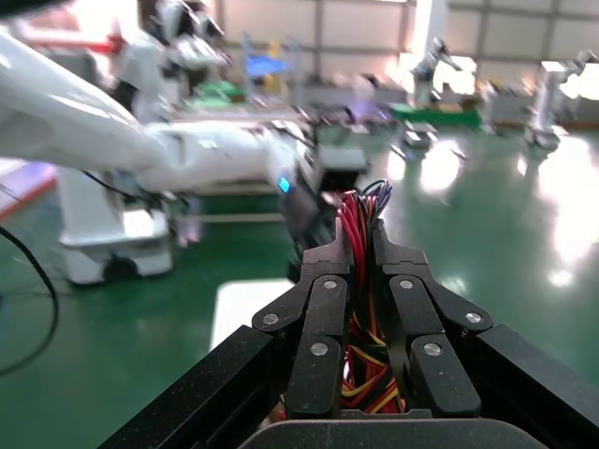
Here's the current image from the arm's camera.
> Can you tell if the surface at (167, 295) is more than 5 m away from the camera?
No.
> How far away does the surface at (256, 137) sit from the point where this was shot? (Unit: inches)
24.4 in.
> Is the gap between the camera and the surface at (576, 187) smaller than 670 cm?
Yes.
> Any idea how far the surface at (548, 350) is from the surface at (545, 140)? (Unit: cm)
495.7 cm.
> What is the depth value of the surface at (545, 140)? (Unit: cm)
599.8 cm.
